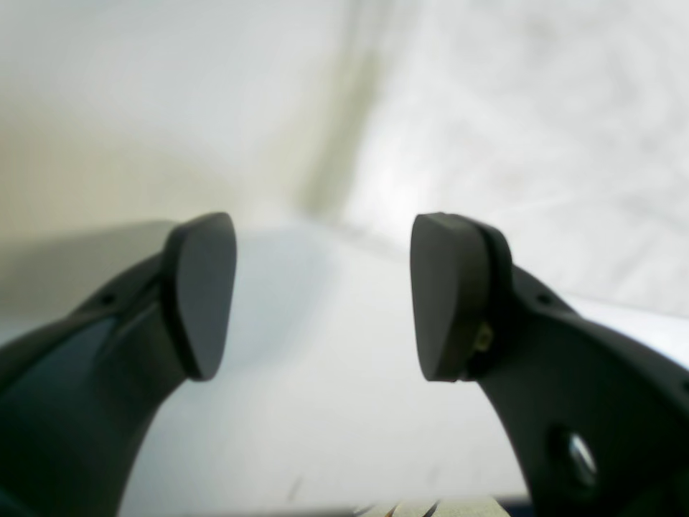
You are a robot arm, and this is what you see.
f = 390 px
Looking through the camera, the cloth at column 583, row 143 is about 17.2cm away.
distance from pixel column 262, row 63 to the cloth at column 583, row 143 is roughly 13.9cm
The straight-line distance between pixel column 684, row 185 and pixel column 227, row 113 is 21.4cm.
